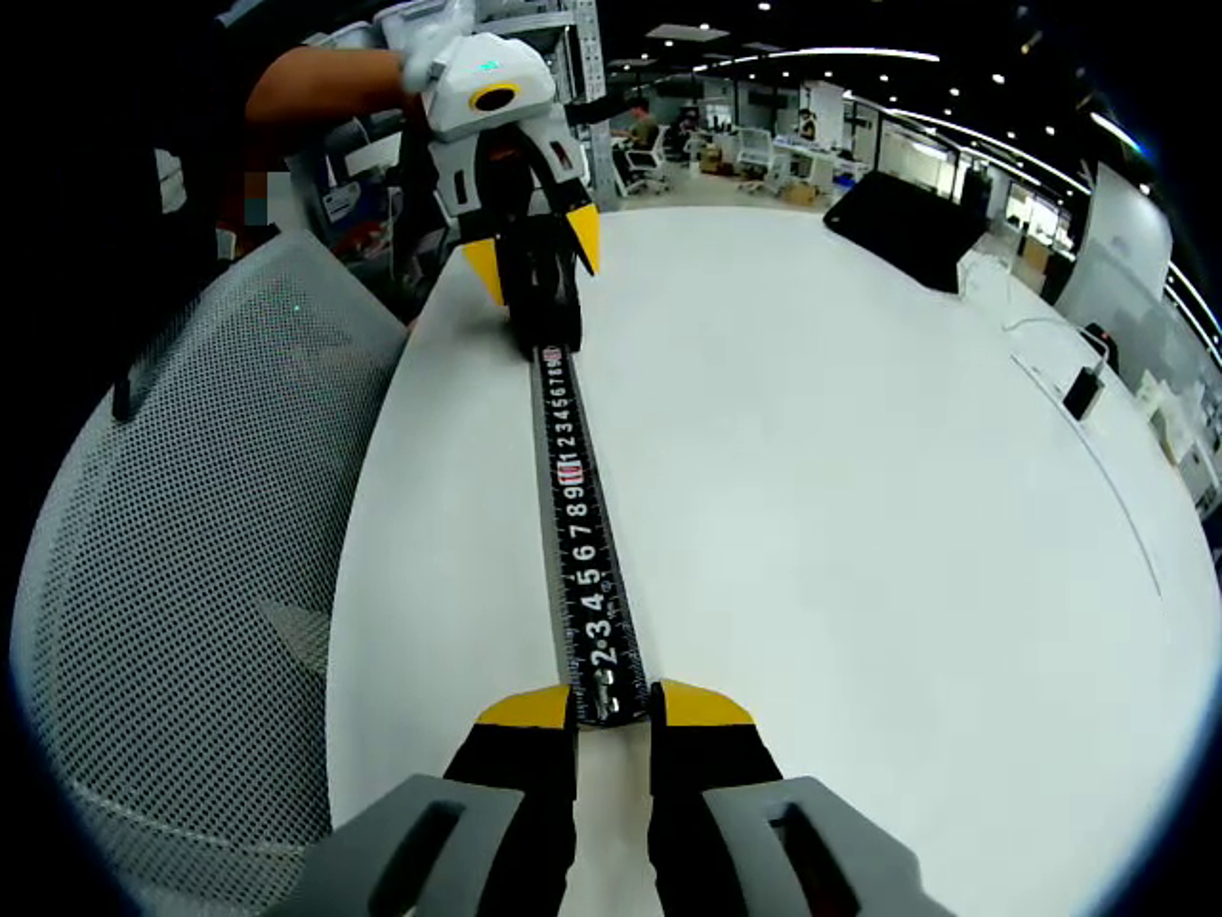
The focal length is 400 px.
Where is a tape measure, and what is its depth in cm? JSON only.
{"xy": [608, 682], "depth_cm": 11.3}
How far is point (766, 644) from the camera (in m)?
0.131
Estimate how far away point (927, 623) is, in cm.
12.4
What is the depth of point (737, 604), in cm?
14.2
